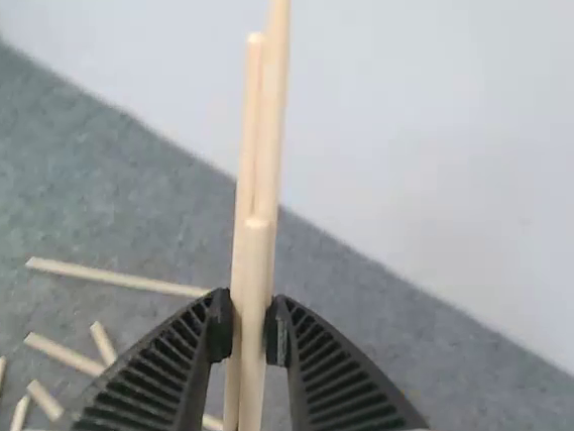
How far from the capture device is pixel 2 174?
0.425m

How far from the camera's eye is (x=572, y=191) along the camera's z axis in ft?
1.184

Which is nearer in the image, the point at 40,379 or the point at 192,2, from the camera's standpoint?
the point at 40,379

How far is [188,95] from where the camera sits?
1.537 ft

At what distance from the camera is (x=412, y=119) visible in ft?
1.254

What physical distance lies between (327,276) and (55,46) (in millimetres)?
388

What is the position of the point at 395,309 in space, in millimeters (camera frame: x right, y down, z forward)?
(110, 95, 461)

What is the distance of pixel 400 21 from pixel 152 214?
280mm

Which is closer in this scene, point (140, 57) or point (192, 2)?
point (192, 2)

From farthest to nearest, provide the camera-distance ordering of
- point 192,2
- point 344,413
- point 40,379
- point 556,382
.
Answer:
1. point 556,382
2. point 192,2
3. point 40,379
4. point 344,413

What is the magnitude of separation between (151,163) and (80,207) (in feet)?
0.298

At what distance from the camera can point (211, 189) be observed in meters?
0.488

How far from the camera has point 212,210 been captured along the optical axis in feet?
1.546

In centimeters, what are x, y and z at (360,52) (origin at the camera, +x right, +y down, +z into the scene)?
(5.9, -13.0, 36.7)

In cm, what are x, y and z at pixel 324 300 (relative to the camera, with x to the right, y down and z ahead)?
(3.6, 8.3, 44.2)

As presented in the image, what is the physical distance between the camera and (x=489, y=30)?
317 mm

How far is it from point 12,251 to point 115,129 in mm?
177

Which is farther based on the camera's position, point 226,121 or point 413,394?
point 226,121

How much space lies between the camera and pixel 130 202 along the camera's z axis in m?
0.448

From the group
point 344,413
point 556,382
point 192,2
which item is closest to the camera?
point 344,413

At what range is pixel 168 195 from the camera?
1.533ft

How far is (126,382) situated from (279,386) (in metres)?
0.311

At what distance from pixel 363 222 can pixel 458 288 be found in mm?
119
